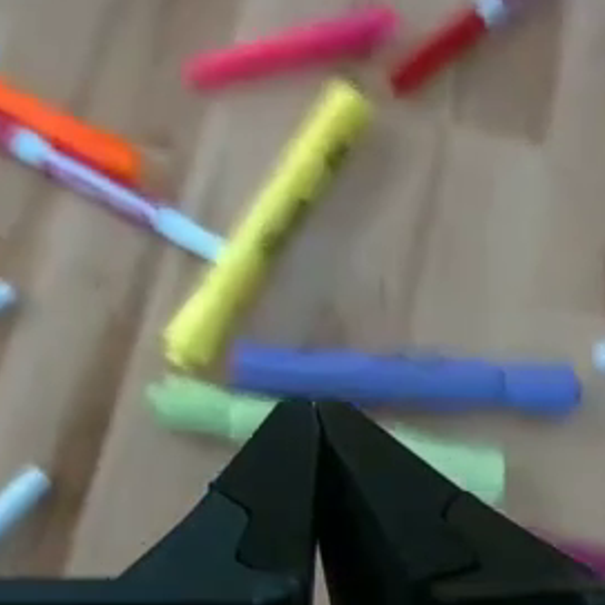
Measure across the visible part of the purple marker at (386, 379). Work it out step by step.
Physical size ≈ 12.1 cm
Endpoints: (228, 370), (582, 392)
Size in pixels = sqrt((582 - 228)^2 + (392 - 370)^2) = 355 px
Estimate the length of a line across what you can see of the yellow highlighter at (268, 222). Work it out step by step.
Physical size ≈ 12.2 cm
Endpoints: (175, 365), (356, 89)
Size in pixels = sqrt((356 - 175)^2 + (365 - 89)^2) = 330 px
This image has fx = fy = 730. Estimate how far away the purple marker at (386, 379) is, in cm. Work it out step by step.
Distance = focal length * physical size / size in pixels = 730 * 12.1 / 355 = 24.9 cm
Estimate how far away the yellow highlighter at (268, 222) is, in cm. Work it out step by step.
Distance = focal length * physical size / size in pixels = 730 * 12.2 / 330 = 27.0 cm
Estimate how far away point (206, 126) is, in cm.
28.4
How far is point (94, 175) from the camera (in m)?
0.27
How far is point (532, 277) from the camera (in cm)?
27.1
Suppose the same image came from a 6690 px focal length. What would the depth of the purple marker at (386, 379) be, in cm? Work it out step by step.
Distance = focal length * physical size / size in pixels = 6690 * 12.1 / 355 = 228.0 cm
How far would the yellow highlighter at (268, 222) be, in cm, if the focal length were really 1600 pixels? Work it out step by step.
Distance = focal length * physical size / size in pixels = 1600 * 12.2 / 330 = 59.2 cm
